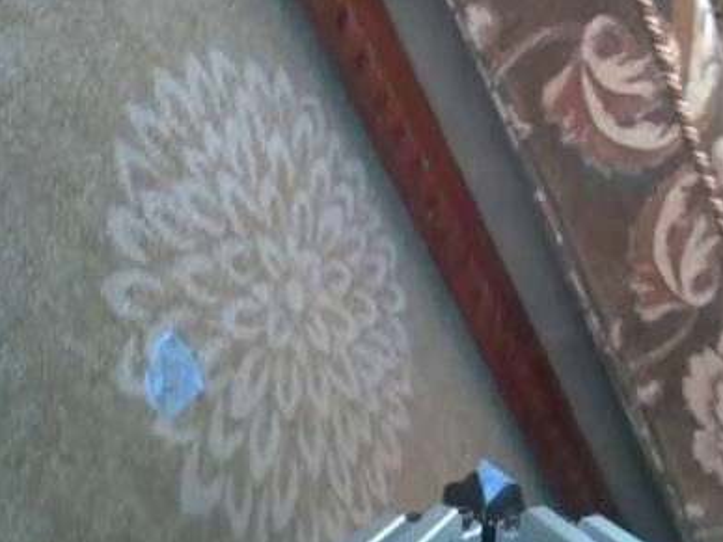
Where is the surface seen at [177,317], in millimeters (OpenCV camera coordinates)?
(-166, 33, 591)

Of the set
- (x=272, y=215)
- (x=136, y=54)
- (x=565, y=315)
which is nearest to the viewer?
(x=136, y=54)

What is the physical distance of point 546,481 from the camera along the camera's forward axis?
101.3 cm

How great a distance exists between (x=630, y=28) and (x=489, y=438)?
0.556 m

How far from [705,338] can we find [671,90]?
0.234m

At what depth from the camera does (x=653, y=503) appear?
872 millimetres

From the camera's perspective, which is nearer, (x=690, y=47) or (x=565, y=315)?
(x=690, y=47)

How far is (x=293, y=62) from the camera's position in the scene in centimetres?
79.7

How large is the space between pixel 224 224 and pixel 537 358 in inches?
17.65

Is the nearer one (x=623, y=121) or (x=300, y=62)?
(x=623, y=121)

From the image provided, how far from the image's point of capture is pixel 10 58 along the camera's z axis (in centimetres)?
53.5

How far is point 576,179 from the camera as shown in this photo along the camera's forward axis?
61.3 cm

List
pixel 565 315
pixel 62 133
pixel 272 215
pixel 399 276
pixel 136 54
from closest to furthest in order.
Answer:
pixel 62 133 < pixel 136 54 < pixel 272 215 < pixel 565 315 < pixel 399 276

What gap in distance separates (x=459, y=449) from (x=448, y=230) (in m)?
0.266

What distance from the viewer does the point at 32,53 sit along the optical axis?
21.63 inches

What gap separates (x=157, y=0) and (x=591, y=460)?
2.433 ft

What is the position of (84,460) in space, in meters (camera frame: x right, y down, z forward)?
(-0.211, 0.111, 0.503)

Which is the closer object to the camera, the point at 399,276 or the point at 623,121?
the point at 623,121

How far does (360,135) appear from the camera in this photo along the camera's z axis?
86.1cm

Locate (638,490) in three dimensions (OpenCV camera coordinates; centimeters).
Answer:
(42.5, 25.4, 87.7)

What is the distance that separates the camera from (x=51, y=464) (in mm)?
484

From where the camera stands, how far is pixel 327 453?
27.30 inches

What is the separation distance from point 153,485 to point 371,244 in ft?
1.267
